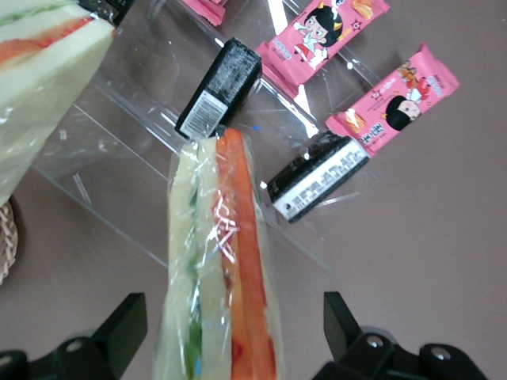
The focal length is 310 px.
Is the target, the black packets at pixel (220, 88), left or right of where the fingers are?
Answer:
left
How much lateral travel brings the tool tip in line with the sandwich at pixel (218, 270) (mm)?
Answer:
left 9 millimetres
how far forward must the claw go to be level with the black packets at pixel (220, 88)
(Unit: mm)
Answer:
roughly 63 millimetres
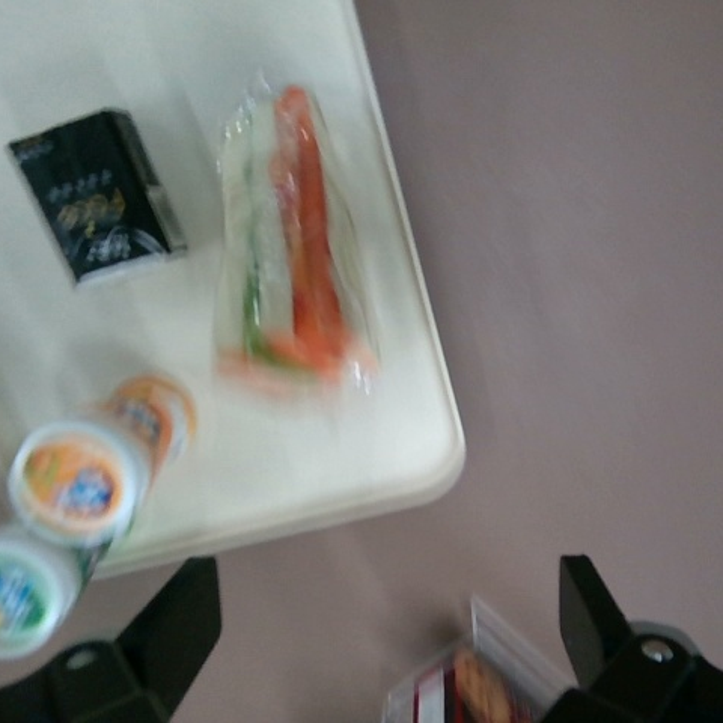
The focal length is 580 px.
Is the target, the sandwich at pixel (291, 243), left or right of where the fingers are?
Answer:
left
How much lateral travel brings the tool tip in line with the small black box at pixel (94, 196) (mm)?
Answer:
left 152 millimetres
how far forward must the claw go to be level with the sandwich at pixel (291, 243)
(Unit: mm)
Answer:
roughly 116 millimetres
